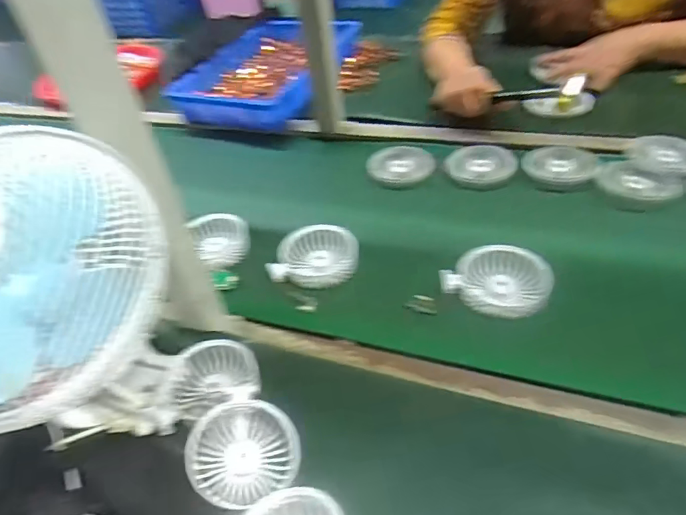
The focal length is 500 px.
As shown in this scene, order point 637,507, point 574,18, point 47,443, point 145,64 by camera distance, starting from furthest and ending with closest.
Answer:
point 145,64 → point 574,18 → point 47,443 → point 637,507

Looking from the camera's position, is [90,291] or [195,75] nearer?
[90,291]

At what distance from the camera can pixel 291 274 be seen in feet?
1.96

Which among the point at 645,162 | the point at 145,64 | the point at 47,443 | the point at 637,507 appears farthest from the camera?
the point at 145,64

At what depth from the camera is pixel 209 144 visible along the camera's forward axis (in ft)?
2.83

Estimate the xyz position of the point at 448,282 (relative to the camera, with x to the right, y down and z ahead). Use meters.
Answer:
(0.113, 0.027, 0.544)

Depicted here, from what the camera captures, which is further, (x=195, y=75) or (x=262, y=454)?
(x=195, y=75)

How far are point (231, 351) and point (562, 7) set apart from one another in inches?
33.89

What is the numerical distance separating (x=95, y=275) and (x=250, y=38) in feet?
2.58

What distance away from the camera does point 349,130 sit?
0.84 metres

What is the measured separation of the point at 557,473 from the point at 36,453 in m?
0.46

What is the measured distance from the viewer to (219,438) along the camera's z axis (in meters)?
0.44

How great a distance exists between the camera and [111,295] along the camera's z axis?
0.43 meters

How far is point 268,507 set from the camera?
38.6 centimetres

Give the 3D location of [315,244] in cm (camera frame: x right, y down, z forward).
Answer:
(-3.6, -1.7, 63.4)

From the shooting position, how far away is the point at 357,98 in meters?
1.28

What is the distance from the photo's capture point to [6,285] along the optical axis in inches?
13.61

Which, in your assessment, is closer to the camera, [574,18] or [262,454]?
[262,454]

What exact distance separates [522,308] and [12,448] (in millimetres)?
506

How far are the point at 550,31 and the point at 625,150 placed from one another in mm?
401

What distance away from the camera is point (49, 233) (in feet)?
1.25

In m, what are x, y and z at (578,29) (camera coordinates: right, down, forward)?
(0.432, -0.420, 0.944)

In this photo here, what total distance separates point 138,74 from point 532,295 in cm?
100.0
